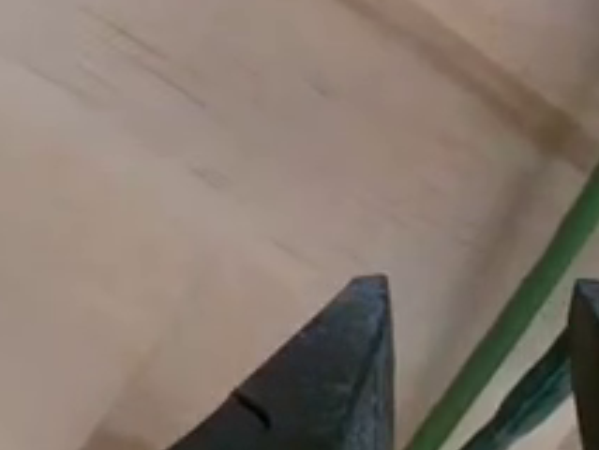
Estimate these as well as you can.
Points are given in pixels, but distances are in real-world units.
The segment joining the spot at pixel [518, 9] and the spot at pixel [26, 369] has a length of 9 cm.
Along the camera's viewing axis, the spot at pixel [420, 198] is 14 cm out.
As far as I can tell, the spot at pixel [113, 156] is 13 cm from the camera.
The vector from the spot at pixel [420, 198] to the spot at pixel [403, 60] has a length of 2 cm.
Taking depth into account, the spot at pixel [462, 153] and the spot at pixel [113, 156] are 5 cm apart.
